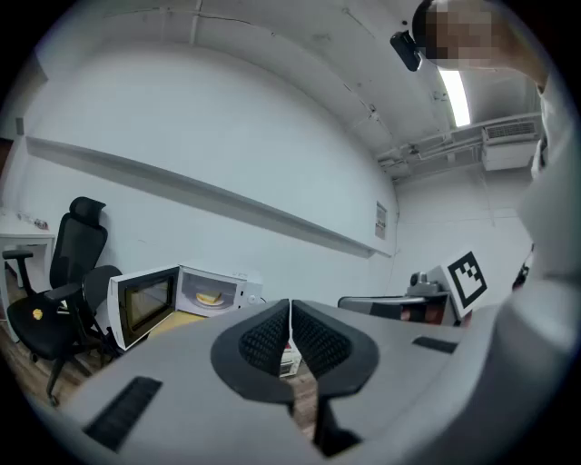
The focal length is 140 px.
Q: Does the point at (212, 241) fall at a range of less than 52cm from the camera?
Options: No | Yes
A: No
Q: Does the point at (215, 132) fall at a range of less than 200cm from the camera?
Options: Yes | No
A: Yes
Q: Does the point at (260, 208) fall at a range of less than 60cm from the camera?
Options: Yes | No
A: No
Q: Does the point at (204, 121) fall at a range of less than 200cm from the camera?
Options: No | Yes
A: Yes
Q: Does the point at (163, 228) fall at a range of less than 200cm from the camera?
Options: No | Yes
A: Yes
